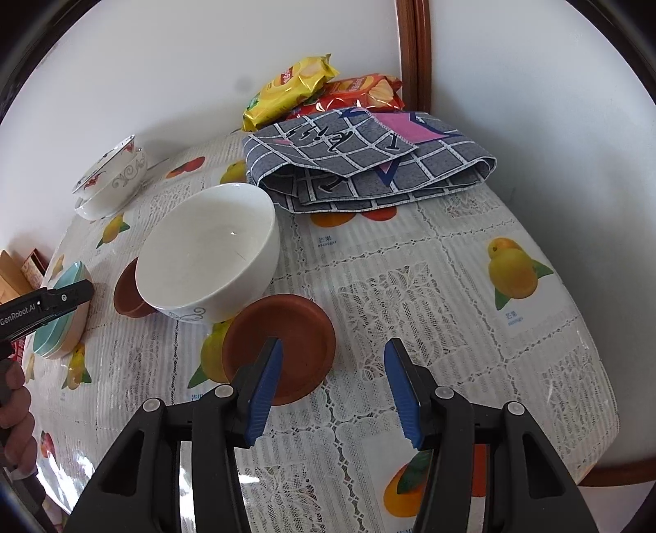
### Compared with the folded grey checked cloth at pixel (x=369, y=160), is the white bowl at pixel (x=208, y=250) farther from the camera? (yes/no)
no

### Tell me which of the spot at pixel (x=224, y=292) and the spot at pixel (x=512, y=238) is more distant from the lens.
the spot at pixel (x=512, y=238)

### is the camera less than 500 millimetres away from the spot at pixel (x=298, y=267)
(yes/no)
yes

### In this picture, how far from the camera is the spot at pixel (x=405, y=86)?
approximately 437 millimetres

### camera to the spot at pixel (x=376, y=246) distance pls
approximately 210 millimetres

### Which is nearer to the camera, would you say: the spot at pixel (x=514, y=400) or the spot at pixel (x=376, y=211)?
the spot at pixel (x=514, y=400)

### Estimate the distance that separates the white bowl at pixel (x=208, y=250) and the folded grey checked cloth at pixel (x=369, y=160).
approximately 179 millimetres

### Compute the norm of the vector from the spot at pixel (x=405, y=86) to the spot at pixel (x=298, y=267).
approximately 526 millimetres

